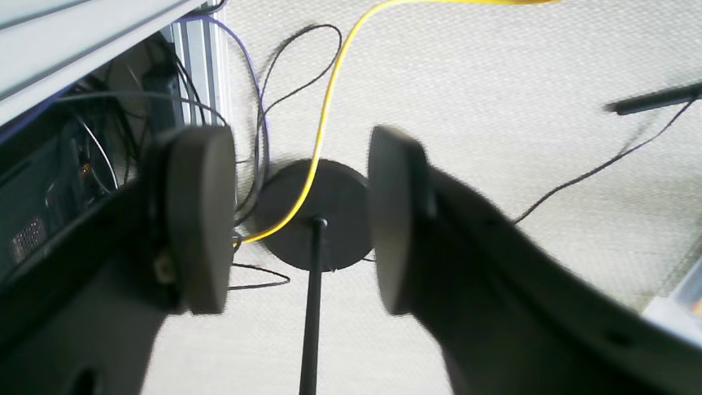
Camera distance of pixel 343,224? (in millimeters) 747 millimeters.
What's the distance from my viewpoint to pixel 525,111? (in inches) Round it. About 27 inches.
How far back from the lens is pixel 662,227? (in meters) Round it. Roughly 0.82 meters.
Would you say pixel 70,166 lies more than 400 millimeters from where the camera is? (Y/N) Y.
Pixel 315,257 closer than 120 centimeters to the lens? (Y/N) Y.
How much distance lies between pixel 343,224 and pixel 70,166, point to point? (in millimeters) approx 415 millimeters
